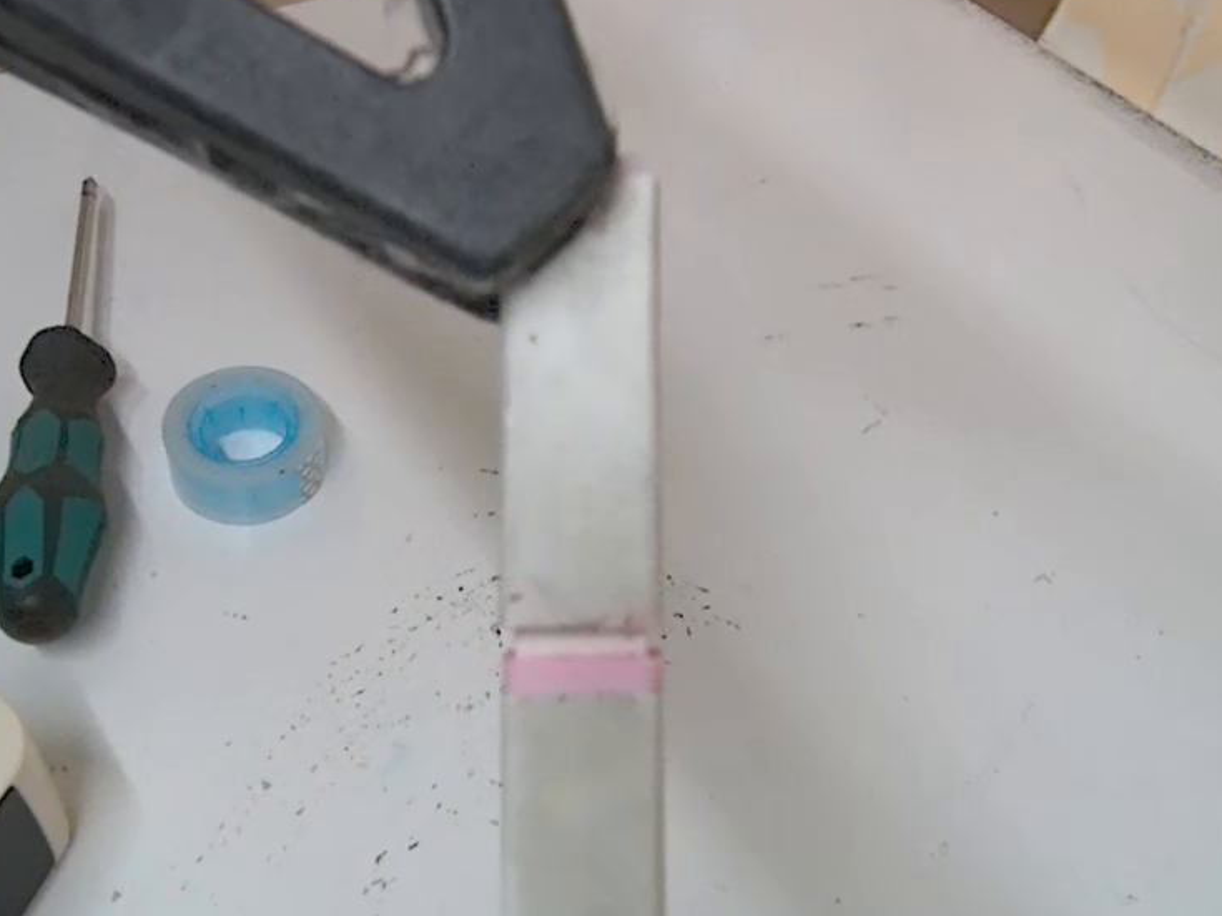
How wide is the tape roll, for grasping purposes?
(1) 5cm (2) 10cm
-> (1) 5cm
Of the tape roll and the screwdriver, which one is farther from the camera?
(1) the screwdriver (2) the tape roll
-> (2) the tape roll
